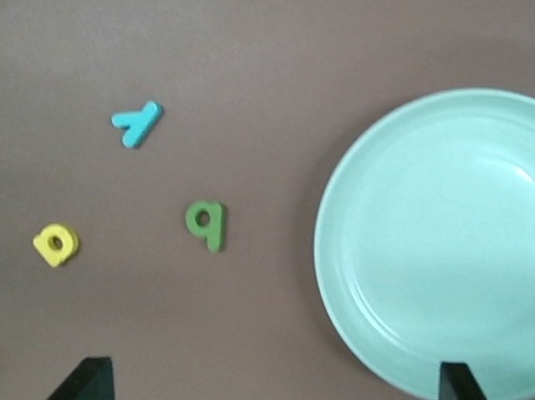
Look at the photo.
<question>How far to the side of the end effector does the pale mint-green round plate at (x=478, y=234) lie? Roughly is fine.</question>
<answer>right 5 inches</answer>
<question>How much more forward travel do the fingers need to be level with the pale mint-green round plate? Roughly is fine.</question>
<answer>8 inches</answer>
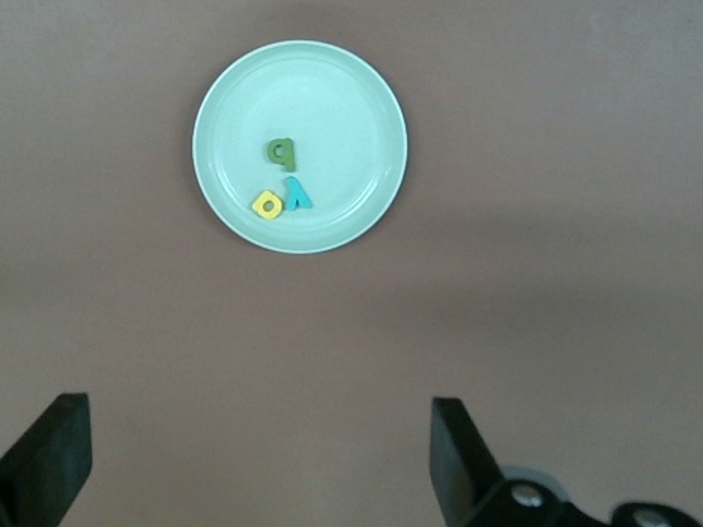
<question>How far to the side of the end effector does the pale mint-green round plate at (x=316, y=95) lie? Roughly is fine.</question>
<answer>right 1 inch</answer>
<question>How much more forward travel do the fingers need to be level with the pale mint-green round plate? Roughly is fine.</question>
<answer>16 inches</answer>
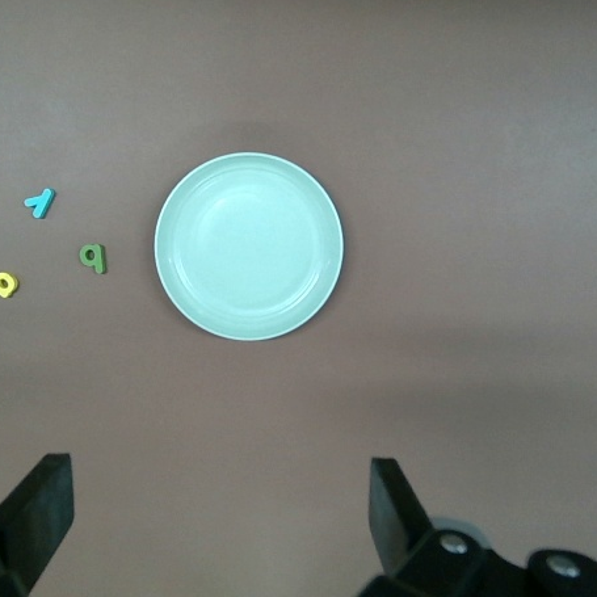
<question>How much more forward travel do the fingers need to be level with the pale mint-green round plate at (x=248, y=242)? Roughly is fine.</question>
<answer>16 inches</answer>
